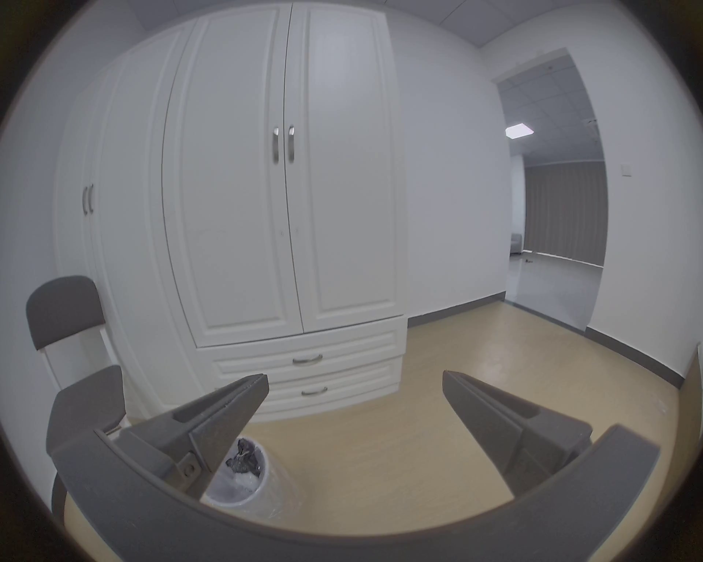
sensor-to-point x=298, y=147 distance: 18.8in
point x=199, y=239 range from camera: 18.4in
point x=339, y=321 depth value: 26.1in
nearer of point x=368, y=376 and point x=244, y=154: point x=244, y=154
depth to point x=320, y=151: 19.6in
distance from camera to point x=395, y=108: 20.0in
